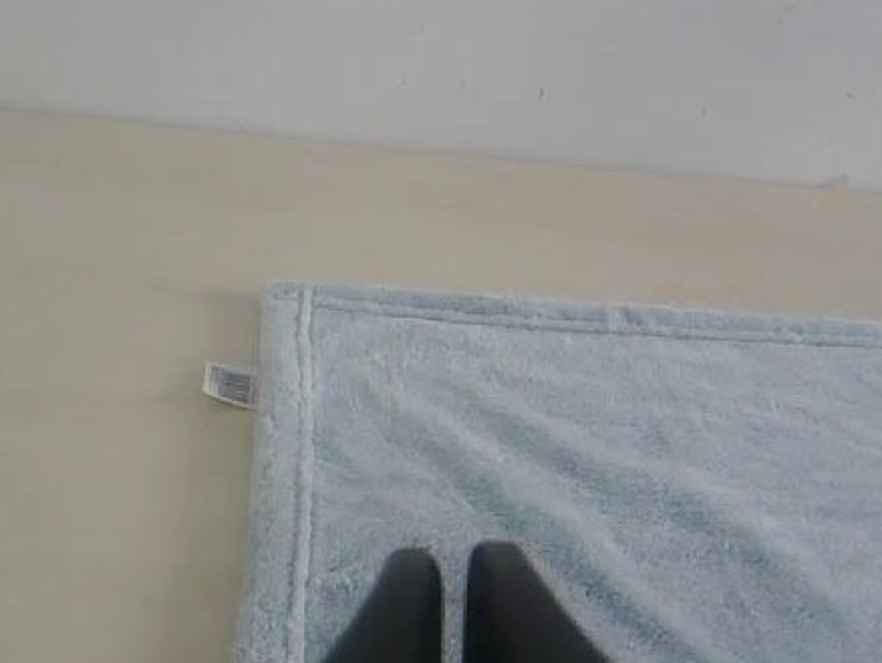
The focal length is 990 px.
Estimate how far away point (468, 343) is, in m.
0.46
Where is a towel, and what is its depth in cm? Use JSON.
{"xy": [822, 528], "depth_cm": 39.1}
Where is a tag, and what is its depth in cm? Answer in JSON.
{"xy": [230, 383], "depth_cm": 42.3}
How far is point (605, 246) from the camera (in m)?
0.57
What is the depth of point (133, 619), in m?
0.32
